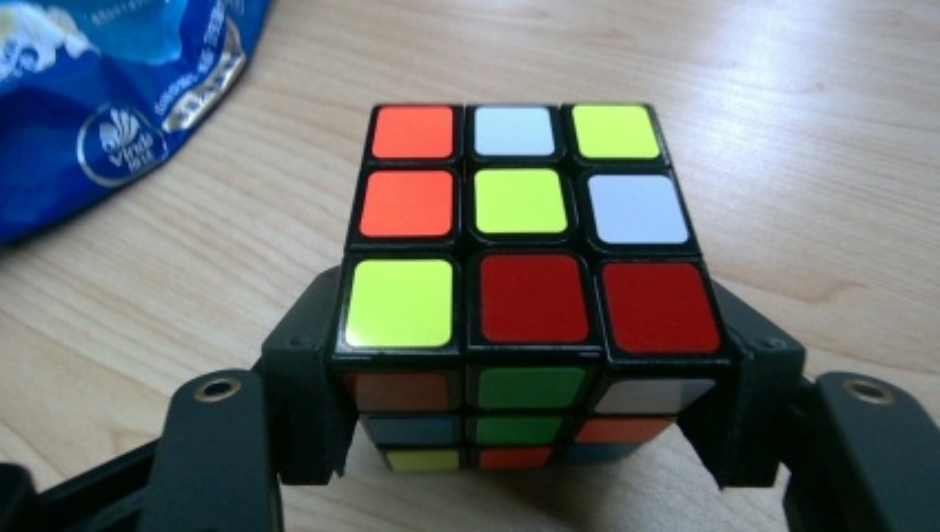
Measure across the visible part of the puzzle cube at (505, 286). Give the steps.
Actual size ~ 5.1 cm
Endpoints: (341, 288), (707, 284)
Size in the image = sqrt((707 - 341)**2 + (288 - 284)**2) = 366 px
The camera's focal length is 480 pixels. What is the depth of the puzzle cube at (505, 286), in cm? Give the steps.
Distance from the camera = focal length * actual size / size in the image = 480 * 5.1 / 366 = 6.7 cm
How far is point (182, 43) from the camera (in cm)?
18.2
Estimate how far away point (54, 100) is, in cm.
13.7
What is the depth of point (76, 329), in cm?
12.8
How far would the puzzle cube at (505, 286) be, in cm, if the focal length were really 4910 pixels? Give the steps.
Distance from the camera = focal length * actual size / size in the image = 4910 * 5.1 / 366 = 68.4 cm
